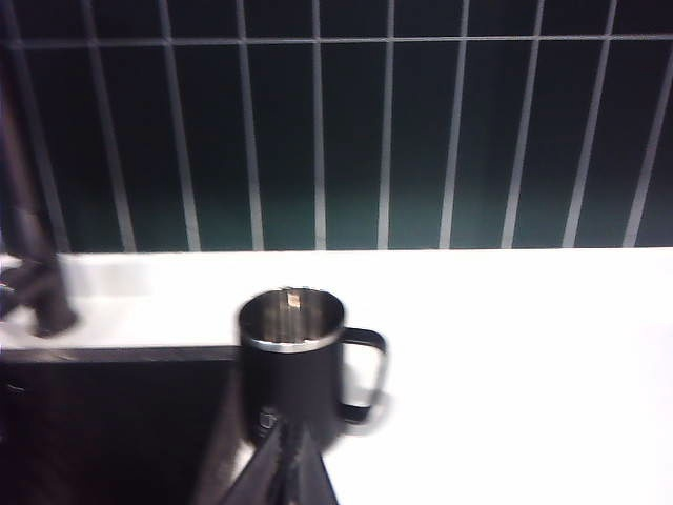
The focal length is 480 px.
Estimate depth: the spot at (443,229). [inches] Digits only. 23.2
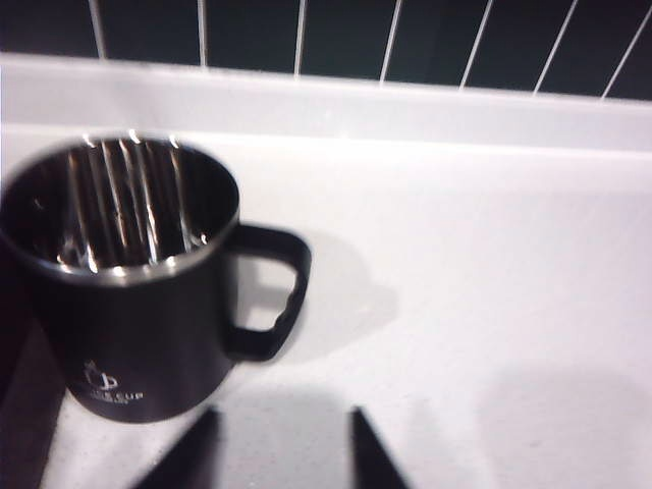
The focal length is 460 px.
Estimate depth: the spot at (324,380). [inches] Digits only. 9.8
